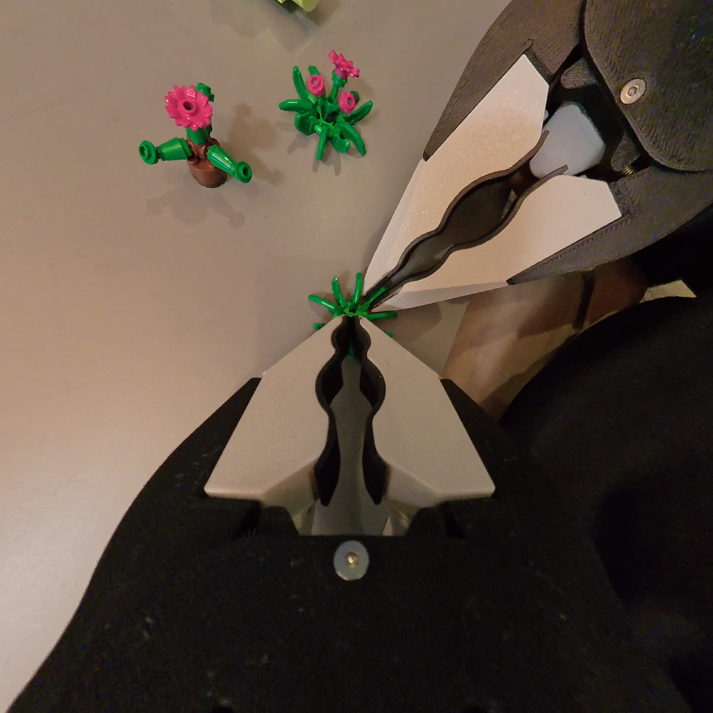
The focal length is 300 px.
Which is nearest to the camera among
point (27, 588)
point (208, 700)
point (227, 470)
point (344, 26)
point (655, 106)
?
point (208, 700)

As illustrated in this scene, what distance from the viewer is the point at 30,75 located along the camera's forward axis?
0.404ft

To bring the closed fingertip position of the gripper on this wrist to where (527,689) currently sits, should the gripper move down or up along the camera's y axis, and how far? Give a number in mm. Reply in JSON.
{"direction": "down", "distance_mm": 57}

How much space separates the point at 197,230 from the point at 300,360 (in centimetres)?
8.8

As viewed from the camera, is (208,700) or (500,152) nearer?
(208,700)

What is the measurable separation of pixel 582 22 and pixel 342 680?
0.540ft

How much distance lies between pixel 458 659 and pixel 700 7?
0.16 m

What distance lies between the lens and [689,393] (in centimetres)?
14.9

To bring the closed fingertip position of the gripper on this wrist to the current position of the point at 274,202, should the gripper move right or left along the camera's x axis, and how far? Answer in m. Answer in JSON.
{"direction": "left", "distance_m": 0.041}

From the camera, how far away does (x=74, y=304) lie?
12.5cm

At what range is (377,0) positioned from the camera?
0.17m

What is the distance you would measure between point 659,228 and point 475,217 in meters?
0.09

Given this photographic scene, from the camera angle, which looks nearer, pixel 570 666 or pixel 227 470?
pixel 570 666

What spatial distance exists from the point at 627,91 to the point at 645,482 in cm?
16.2

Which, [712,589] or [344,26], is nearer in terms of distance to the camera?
[712,589]

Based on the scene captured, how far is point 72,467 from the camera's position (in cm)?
12.3

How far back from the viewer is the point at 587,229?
0.11m

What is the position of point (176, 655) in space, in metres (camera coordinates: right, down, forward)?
(-0.024, 0.040, 0.041)

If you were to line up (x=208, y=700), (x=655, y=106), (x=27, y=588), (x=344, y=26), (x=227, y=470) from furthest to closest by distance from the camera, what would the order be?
(x=344, y=26)
(x=27, y=588)
(x=655, y=106)
(x=227, y=470)
(x=208, y=700)

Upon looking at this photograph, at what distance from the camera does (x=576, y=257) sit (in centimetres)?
11.2

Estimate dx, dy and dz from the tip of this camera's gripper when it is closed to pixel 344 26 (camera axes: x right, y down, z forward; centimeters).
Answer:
(-0.6, -16.3, 0.8)

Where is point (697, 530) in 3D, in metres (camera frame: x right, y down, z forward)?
(0.149, 0.076, 0.130)

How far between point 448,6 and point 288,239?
17.6 cm

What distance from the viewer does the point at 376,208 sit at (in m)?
0.16

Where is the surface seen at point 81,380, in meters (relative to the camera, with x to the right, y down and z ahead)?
(-0.115, 0.010, 0.125)

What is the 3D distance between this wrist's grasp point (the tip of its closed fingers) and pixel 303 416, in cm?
7.8

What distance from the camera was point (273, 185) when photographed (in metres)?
0.15
